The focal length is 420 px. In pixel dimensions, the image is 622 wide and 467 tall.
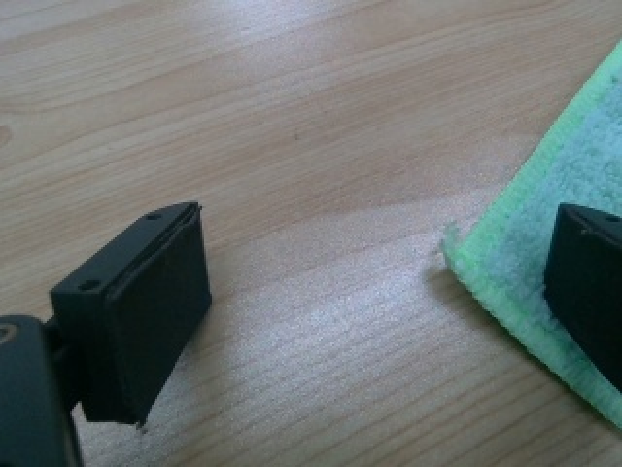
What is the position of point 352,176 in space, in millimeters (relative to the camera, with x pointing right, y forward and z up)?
(12, 115, 16)

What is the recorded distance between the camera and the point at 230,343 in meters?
0.098

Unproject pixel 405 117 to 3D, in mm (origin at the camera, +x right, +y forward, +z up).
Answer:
(28, 122, 34)

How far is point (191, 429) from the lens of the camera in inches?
3.60

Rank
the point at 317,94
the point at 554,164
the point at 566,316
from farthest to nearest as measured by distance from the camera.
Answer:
1. the point at 317,94
2. the point at 554,164
3. the point at 566,316

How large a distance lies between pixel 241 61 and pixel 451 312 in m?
0.099

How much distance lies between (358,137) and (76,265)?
8.0 centimetres

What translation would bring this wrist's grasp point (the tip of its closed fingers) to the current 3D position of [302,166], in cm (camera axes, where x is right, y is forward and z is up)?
(-2.2, 0.7, 2.1)

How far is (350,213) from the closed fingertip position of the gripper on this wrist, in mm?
12

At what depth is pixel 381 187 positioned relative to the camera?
113mm

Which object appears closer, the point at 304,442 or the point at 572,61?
the point at 304,442

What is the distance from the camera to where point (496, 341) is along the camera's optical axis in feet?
0.305

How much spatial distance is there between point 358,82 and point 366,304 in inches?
2.75

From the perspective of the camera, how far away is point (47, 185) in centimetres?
12.0

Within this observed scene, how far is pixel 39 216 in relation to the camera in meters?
0.116

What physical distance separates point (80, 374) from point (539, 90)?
13.6 cm

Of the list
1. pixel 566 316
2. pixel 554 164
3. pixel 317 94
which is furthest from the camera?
pixel 317 94

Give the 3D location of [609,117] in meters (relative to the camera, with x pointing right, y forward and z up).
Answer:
(0.082, 0.108, 0.032)

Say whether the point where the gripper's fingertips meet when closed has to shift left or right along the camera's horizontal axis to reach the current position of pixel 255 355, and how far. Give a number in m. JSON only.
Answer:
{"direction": "left", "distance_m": 0.033}

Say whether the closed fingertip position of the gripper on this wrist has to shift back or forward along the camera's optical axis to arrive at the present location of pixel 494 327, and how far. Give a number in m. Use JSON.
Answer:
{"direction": "back", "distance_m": 0.019}

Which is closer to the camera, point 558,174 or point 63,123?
point 558,174

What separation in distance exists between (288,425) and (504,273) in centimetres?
5.7

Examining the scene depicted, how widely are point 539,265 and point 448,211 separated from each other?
0.027 m

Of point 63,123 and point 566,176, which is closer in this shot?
point 566,176

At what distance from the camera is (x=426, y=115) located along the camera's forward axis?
0.122m

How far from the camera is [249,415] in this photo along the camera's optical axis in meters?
0.091

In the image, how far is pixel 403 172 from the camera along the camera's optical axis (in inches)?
4.51
